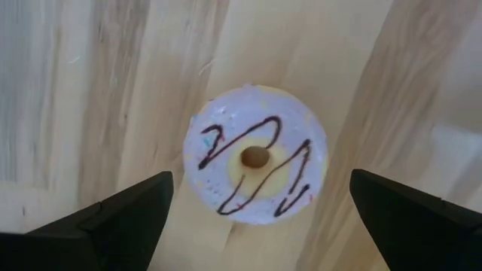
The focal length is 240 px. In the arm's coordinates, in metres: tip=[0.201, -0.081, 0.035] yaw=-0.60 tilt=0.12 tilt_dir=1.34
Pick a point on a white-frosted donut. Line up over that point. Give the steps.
White-frosted donut: pixel (254, 116)
Spot straight below the gripper: (263, 159)
Offset right in the image ≈ -0.005 m
Offset up in the image ≈ 0.025 m
Image right, in the arm's axes = (cos(yaw), sin(yaw)) = (cos(-0.60), sin(-0.60)) = (0.825, -0.565)
Image up, in the arm's axes = (-sin(yaw), cos(yaw)) = (0.565, 0.825)
Move = offset right · image right + offset up · image up = -0.005 · (0.825, -0.565) + 0.025 · (0.565, 0.825) = (0.010, 0.023) m
New position = tip + move = (0.201, -0.081) + (0.010, 0.023) = (0.211, -0.058) m
Length of the move = √(0.010² + 0.023²) = 0.025 m
Already lined up (within 0.02 m)? 0.025 ≥ 0.02, so no
